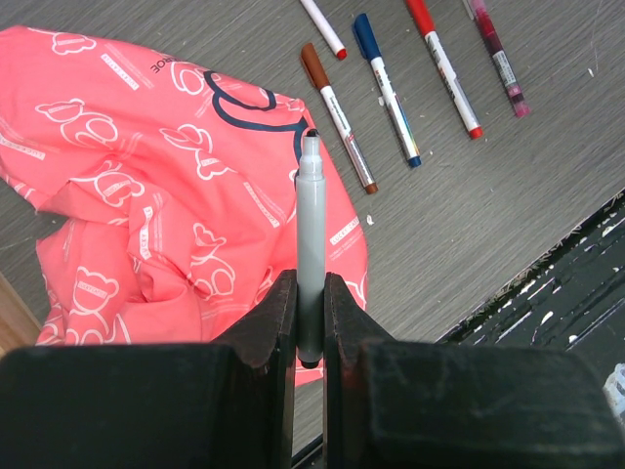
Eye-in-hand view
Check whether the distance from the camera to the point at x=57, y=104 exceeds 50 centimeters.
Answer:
no
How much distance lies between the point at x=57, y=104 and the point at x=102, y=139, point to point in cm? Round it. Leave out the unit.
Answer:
5
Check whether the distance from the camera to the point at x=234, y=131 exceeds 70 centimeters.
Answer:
no
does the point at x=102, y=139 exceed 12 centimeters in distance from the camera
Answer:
yes
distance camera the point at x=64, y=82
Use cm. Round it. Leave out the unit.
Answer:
30
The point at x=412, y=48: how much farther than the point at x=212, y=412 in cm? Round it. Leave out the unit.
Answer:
30
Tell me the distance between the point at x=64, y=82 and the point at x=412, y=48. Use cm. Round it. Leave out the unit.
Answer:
29
